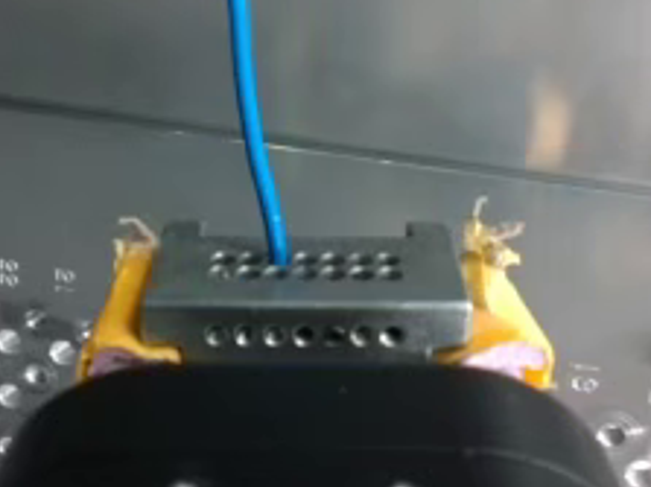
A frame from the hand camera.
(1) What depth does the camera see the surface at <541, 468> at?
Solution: Approximately 7.7 centimetres
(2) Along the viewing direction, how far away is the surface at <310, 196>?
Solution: Approximately 24.8 centimetres
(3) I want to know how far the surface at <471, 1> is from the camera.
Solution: Approximately 22.1 centimetres
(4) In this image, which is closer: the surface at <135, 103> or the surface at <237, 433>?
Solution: The surface at <237, 433>
